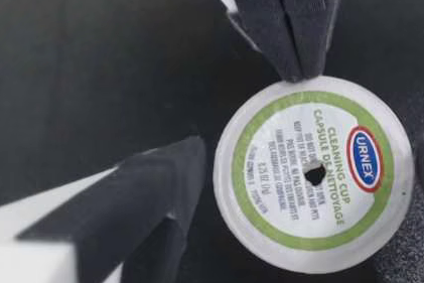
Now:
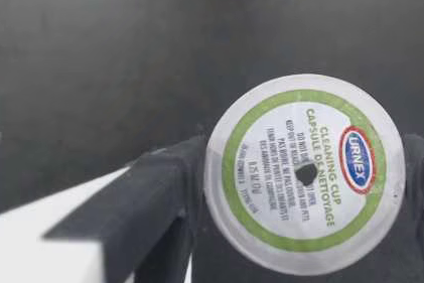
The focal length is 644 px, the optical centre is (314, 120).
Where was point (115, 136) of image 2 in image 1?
[25, 185]
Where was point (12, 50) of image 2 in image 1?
out of view
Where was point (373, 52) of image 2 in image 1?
out of view
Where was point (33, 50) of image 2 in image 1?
out of view
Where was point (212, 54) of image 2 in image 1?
[174, 1]
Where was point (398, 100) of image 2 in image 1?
out of view
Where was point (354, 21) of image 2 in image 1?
out of view
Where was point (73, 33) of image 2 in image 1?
out of view
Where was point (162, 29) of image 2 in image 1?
out of view
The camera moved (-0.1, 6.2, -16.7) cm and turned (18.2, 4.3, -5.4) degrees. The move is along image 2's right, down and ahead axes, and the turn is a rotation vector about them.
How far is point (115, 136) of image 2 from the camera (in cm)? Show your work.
In image 1: (25, 185)
Lens distortion: small
With the camera's turn undone = (25, 185) rotated by (-18.2, -4.3, 5.4) degrees = (-79, 378)
Parallax in y = 378 - 136 = 242 px
Pixels from centre = 378 - 120 = 258 px
Depth = (focal length * move down - pixels from centre * move ahead) / parallax = (644 * 6.2 - 258 * (-16.7)) / 242 = (3992.8 - (-4308.6)) / 242 = 8301.4 / 242 = 34.3 cm
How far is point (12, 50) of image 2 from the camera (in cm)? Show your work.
In image 1: out of view, so can't triangulate
Depth by eye: about 36.7 cm
